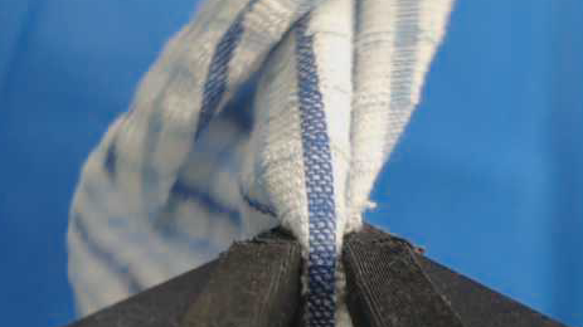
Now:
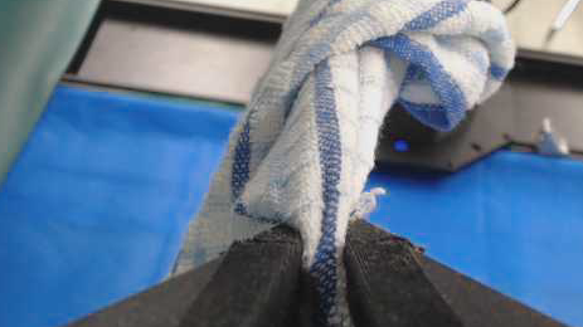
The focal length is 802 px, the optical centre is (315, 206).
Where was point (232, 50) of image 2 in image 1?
out of view
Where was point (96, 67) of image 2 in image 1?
out of view
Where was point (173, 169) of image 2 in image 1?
out of view
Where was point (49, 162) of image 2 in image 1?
out of view
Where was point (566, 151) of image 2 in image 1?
out of view
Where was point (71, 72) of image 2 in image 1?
out of view
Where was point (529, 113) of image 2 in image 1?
out of view
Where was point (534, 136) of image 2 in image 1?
out of view
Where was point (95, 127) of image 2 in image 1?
out of view
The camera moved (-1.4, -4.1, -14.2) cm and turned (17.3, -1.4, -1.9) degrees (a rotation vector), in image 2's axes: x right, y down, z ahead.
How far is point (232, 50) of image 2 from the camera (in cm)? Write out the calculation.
In image 1: out of view, so can't triangulate
Estimated depth ≈ 70.5 cm
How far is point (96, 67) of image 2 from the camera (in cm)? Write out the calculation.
In image 1: out of view, so can't triangulate
Estimated depth ≈ 67.9 cm
